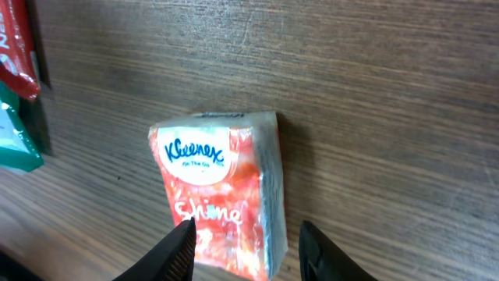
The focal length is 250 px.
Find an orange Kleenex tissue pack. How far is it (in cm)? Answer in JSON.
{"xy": [215, 148], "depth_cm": 9.8}
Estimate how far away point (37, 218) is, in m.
0.26
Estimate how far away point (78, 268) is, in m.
0.26
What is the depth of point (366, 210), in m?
0.11
